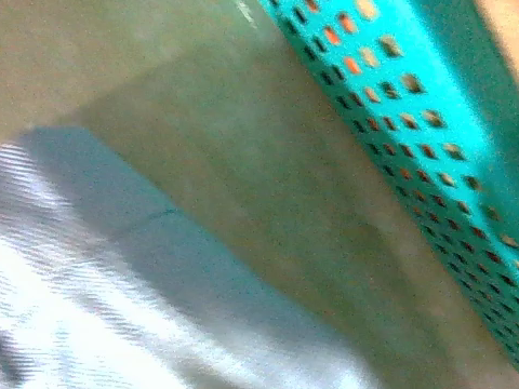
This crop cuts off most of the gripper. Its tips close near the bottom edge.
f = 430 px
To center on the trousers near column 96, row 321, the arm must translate left.
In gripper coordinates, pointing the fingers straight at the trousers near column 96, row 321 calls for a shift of 0.068 metres left and 0.023 metres down.
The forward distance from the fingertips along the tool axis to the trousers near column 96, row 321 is 0.051 metres.
